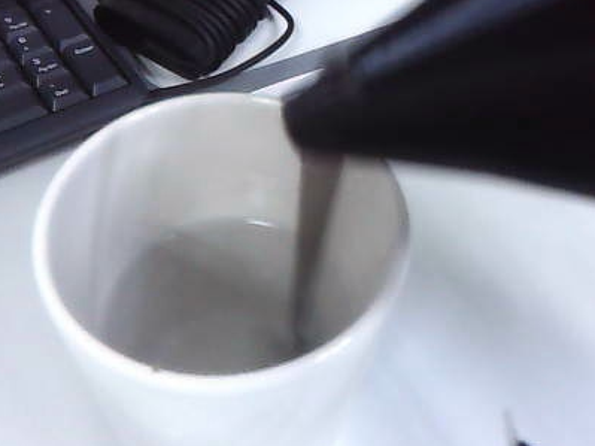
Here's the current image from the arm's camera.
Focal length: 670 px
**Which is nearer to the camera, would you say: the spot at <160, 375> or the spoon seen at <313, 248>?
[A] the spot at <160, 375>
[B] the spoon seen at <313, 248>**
[A]

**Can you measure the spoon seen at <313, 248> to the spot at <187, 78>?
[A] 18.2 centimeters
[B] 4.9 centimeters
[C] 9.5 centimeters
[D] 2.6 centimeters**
[A]

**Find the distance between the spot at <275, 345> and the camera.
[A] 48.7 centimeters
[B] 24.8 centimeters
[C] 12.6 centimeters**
[B]

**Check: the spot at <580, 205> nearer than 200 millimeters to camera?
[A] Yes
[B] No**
[B]

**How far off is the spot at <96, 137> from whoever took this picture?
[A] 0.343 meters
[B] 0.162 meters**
[B]

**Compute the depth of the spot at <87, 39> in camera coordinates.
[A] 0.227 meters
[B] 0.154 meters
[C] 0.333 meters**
[C]

